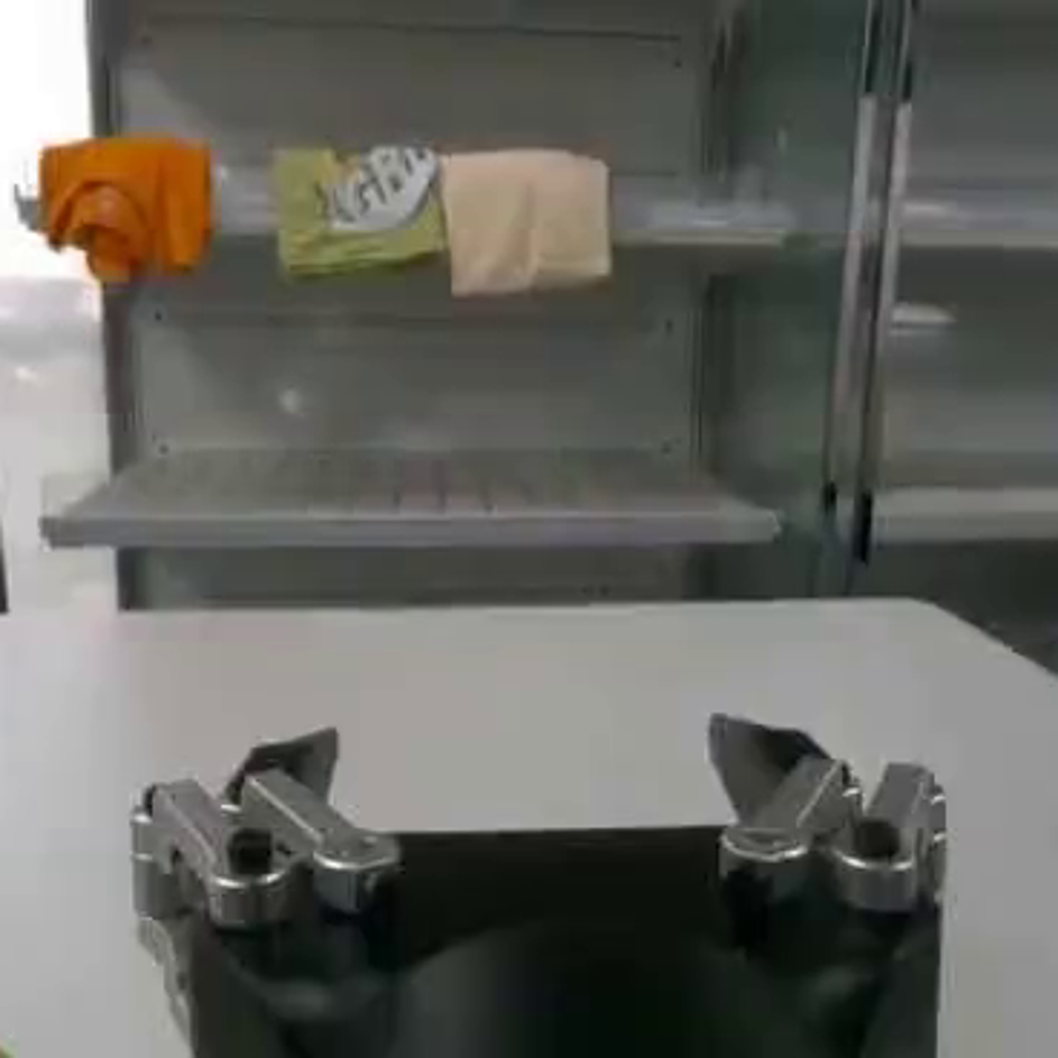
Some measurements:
[request] 35 cm wide hole, the orange garment at 130,202 pass or not
[reply] Yes
[request] In this picture, how far from the camera is the orange garment at 130,202?
[reply] 104.8 cm
